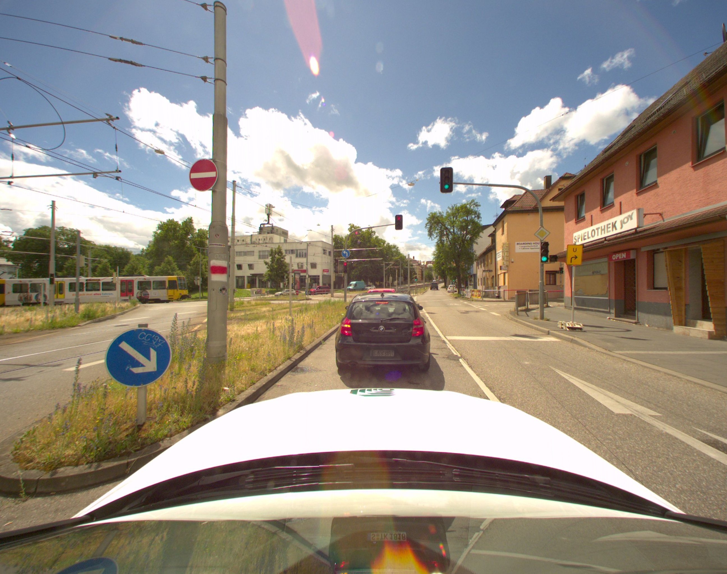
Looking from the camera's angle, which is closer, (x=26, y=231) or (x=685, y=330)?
(x=685, y=330)

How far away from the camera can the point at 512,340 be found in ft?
24.9

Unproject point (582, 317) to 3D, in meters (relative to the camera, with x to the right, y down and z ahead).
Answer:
(9.15, 1.36, 11.60)

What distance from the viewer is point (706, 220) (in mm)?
6461

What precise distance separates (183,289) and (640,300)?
1659 inches

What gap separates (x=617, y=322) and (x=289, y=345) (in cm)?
1179

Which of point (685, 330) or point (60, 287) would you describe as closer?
point (685, 330)

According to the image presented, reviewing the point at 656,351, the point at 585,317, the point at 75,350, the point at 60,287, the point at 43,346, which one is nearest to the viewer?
the point at 656,351

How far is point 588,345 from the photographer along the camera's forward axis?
260 inches

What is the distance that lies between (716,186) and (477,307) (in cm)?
1276

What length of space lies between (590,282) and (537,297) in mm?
3729

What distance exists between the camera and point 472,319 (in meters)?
12.5

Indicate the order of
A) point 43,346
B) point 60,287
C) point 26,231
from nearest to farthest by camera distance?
1. point 43,346
2. point 60,287
3. point 26,231

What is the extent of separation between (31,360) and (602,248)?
17.6 meters

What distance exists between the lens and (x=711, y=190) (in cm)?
726

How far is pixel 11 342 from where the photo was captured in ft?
26.6

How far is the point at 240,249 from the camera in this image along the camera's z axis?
246ft

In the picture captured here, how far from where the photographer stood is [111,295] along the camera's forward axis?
33412 mm

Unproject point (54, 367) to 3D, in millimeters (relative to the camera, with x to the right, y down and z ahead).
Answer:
(-6197, 1606, 5372)

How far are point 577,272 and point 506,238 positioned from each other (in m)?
13.6

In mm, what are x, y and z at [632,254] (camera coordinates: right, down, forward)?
(9597, -1121, 9910)

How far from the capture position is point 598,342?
6.65m

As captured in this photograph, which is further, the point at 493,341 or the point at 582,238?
the point at 582,238
